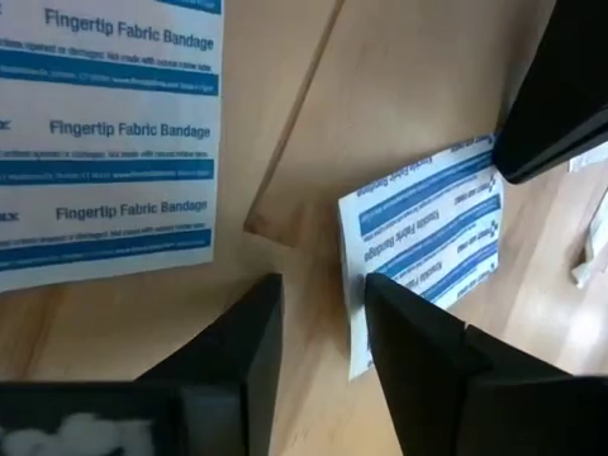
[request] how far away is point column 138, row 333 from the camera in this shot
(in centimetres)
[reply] 8.9 centimetres.
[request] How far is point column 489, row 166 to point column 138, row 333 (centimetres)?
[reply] 12.5 centimetres.
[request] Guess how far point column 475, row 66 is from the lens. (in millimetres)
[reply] 130 millimetres.
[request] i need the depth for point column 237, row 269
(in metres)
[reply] 0.099 metres.
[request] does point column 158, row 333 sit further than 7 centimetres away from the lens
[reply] Yes.
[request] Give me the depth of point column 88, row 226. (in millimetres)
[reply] 77 millimetres.
